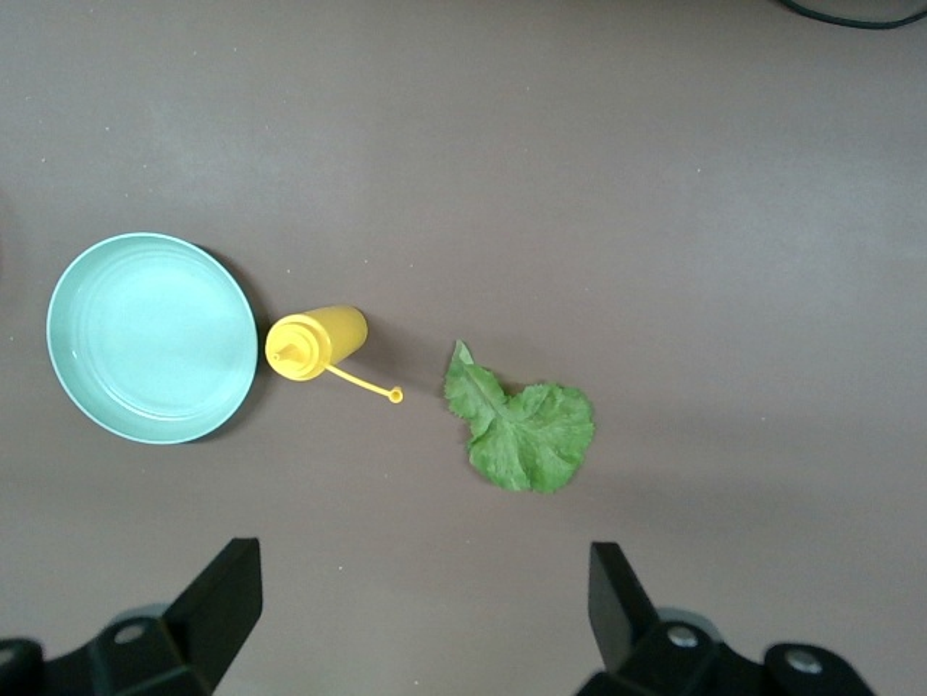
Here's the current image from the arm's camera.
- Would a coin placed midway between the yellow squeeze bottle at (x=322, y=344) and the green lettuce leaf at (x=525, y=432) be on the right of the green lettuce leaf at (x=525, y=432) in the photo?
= no
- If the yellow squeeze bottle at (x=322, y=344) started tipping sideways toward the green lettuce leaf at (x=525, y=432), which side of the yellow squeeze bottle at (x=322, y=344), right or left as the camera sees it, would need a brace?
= right
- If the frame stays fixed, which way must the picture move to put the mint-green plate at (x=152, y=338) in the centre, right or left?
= right
